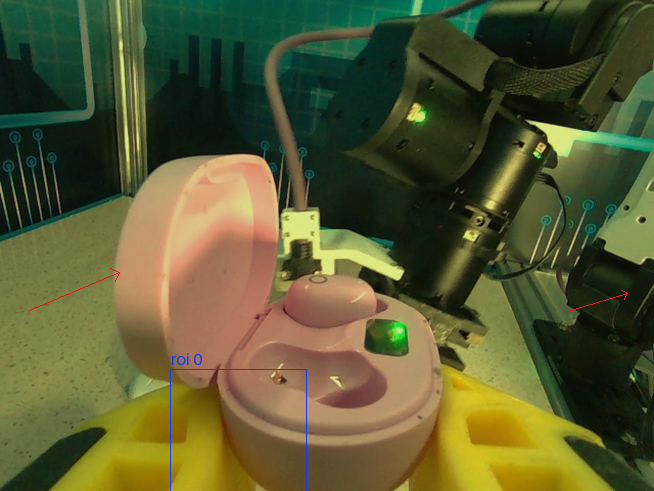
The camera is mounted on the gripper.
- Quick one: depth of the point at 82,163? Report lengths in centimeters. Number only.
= 69.9
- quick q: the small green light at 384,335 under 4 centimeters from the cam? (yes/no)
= no
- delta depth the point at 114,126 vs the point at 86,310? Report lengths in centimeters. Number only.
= 32.8
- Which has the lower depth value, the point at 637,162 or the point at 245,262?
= point at 245,262
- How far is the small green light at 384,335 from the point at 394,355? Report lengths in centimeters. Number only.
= 0.7
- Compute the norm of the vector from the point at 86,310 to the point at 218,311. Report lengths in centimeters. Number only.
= 42.5
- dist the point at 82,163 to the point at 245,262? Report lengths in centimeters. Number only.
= 74.9
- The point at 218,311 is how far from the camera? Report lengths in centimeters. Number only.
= 8.0
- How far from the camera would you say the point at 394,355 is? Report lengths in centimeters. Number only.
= 7.3
